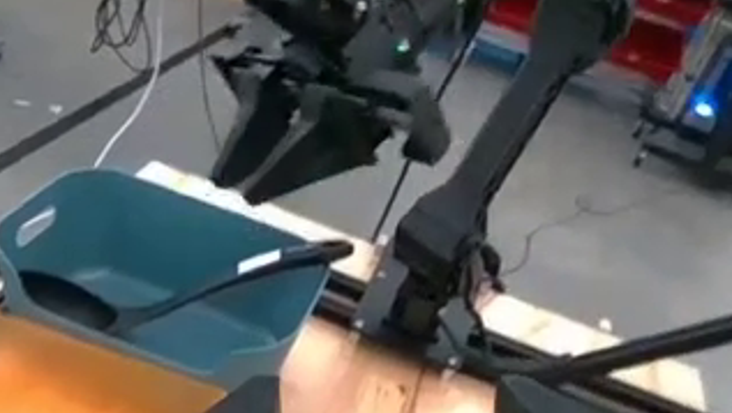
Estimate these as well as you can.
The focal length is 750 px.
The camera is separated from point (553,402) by 4 in.
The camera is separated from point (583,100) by 187 in.
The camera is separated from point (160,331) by 29 in.
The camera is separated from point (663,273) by 122 in.
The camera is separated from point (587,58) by 28 in.
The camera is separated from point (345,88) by 17 in.
